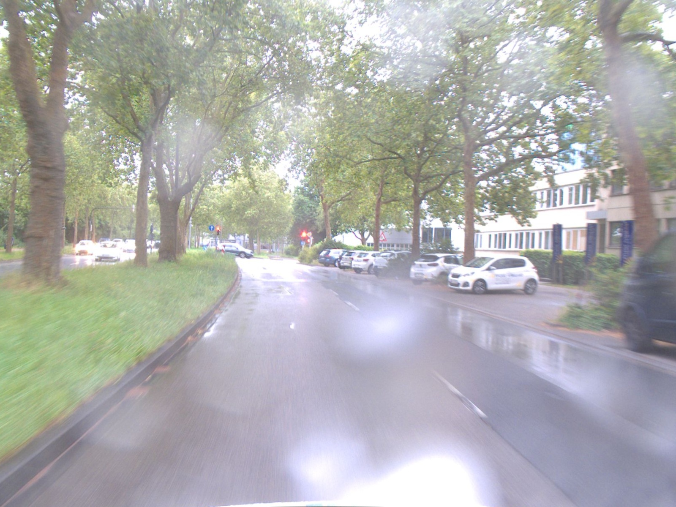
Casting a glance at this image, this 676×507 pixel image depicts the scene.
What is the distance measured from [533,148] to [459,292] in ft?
41.4

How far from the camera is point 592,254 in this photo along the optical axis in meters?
34.5

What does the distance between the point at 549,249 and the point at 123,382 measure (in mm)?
38096

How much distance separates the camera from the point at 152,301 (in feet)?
41.2

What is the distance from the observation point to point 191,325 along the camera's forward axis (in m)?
11.9

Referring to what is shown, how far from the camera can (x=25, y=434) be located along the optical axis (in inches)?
187

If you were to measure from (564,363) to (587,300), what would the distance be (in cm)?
596

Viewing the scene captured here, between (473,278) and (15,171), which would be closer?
(473,278)

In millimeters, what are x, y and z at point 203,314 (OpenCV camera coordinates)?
(-2650, 1150, 13451)

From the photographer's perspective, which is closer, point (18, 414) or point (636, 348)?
point (18, 414)

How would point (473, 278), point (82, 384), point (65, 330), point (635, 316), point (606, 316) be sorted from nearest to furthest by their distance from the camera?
point (82, 384)
point (65, 330)
point (635, 316)
point (606, 316)
point (473, 278)

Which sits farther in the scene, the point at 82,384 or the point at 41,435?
the point at 82,384

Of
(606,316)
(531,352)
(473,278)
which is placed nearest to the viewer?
(531,352)

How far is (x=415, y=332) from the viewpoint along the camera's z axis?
12762 millimetres

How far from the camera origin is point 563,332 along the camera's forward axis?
44.4 feet

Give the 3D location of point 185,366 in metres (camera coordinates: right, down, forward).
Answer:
(-1.96, 1.39, 8.77)

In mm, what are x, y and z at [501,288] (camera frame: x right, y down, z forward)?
(6490, 1328, 27307)

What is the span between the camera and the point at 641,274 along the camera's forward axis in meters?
11.3

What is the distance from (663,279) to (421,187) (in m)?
33.7

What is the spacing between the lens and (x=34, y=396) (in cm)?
554

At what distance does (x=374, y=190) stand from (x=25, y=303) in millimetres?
43045

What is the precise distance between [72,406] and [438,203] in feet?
128

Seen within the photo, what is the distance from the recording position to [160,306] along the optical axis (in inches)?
476
